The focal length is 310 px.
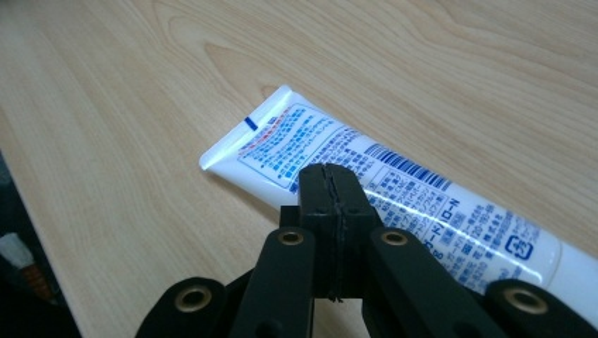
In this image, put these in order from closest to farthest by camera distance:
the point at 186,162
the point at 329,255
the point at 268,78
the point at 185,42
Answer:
the point at 329,255 < the point at 186,162 < the point at 268,78 < the point at 185,42

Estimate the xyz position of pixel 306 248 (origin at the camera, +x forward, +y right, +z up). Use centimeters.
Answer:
(6.7, 0.2, -1.7)

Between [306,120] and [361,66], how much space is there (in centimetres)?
5.8

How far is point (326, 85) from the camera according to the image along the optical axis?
17.2cm

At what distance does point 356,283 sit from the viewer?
7.7 centimetres

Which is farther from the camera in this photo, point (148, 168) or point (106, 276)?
point (148, 168)

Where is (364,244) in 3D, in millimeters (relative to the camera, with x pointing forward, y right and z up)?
(76, 16, -19)

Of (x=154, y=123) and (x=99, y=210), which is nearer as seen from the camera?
(x=99, y=210)

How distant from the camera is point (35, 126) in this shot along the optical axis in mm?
174

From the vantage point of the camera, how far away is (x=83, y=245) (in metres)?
0.136

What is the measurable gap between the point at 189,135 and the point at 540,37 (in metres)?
0.208

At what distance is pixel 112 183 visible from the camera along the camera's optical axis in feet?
0.494

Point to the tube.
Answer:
(423, 204)

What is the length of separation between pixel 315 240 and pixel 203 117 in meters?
0.120

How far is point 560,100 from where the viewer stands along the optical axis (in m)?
0.155

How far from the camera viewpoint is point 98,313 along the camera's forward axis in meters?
0.121

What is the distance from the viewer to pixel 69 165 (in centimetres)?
15.8

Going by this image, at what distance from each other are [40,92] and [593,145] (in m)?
0.301
